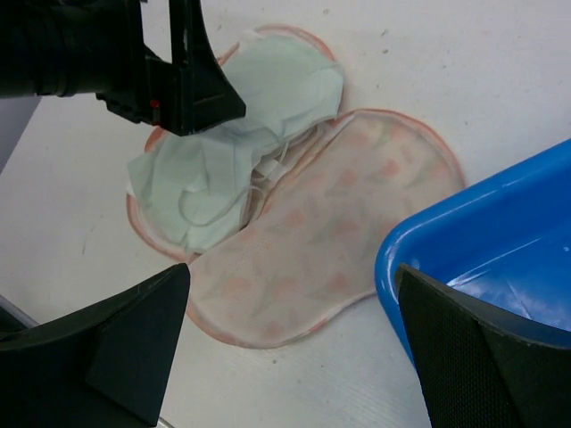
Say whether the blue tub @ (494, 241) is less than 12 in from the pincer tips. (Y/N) Y.
